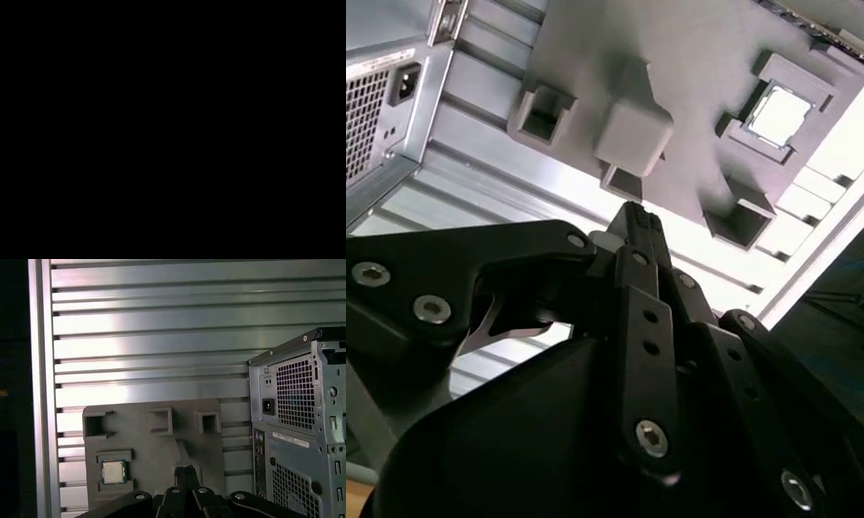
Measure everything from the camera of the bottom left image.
Verify: pixel (301, 448) has smaller depth from the camera than the cpu @ (114, 472). Write 1 for yes and 0 for no.

1

Estimate, in the real 3D scene, the distance from the tray @ (157, 445) to the cpu @ (114, 472).

~3.0 inches

Let me check the distance from pixel (301, 448) to pixel (323, 421).

~1.8 inches

please estimate depth for pixel (323, 421)

~7.1 inches

